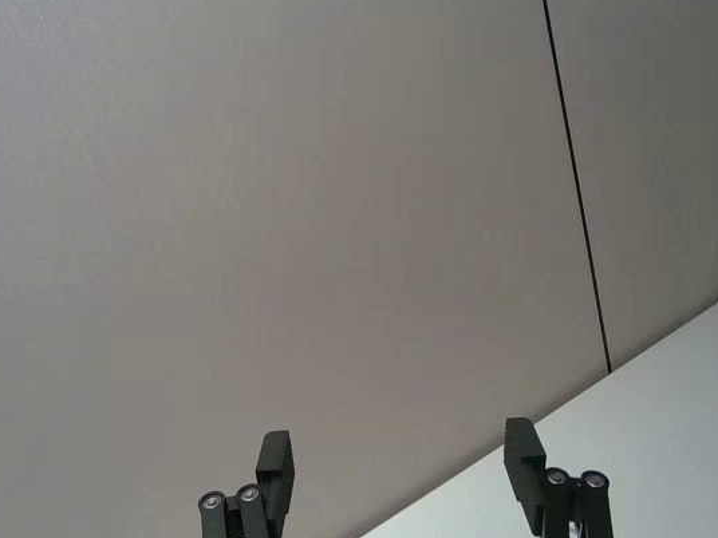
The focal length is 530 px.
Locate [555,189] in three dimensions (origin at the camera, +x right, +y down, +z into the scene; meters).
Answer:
(0.183, -0.074, 0.487)

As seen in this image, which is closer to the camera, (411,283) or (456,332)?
(411,283)

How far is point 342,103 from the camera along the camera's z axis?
378 millimetres

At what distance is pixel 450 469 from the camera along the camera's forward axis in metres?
0.477

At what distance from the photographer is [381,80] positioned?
39.0 centimetres

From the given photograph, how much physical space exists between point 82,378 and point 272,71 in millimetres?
231

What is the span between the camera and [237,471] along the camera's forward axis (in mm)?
382

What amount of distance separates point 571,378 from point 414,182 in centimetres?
27.9

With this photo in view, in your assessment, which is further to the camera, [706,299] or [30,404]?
[706,299]

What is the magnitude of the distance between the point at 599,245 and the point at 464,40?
24.9 centimetres

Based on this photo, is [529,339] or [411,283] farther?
[529,339]

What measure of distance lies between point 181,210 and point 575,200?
36.1 cm

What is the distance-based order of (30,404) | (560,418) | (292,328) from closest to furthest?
(30,404)
(292,328)
(560,418)

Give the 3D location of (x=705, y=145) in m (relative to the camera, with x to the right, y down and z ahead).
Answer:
(0.392, -0.140, 0.587)

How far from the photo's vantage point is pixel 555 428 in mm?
414

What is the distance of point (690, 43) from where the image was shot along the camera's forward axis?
0.548 metres

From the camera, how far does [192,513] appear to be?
1.215 ft

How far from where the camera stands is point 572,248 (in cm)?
50.9

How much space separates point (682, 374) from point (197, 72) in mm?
443

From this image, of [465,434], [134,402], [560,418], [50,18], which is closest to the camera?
[50,18]

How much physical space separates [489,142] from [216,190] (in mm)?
233

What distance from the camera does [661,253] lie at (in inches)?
22.68

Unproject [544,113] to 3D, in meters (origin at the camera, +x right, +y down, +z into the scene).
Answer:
(0.166, -0.139, 0.468)
